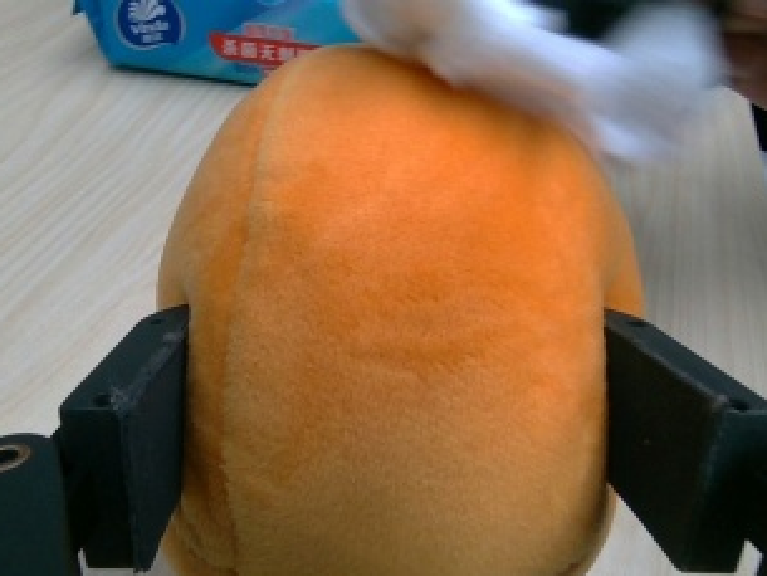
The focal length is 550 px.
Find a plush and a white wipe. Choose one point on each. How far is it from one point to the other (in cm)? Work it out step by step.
Plush: at (401, 255), depth ≈ 6.8 cm
White wipe: at (660, 81), depth ≈ 8.6 cm
Gap across the image ≈ 5.2 cm
Depth gap = 8.6 − 6.8 = 1.8 cm
Straight-line distance = √(gap across the image² + depth gap²) = √(5.2² + 1.8²) = 5.5 cm
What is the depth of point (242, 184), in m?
0.077
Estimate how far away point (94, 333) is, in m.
0.196
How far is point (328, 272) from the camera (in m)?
0.069
